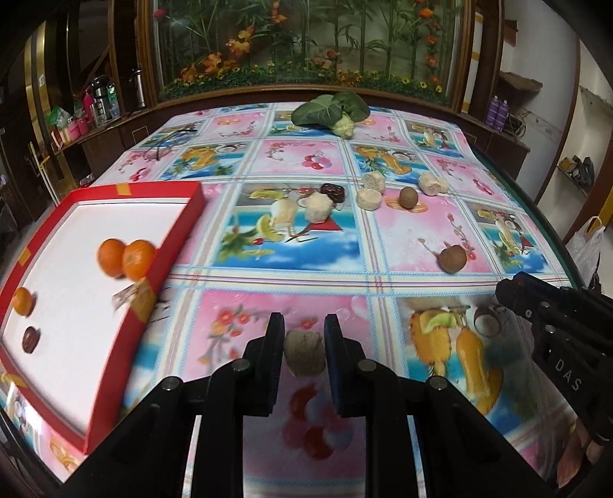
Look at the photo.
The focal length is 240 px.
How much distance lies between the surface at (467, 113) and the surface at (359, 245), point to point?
About 65 inches.
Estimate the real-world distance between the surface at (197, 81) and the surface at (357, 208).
approx 52 inches
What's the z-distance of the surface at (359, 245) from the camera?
The depth is 8 inches.
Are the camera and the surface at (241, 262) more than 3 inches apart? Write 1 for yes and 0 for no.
1
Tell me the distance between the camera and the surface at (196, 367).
5 inches from the camera.
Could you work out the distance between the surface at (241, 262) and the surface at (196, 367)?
Somewhere around 4 inches.
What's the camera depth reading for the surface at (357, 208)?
About 9 inches from the camera.
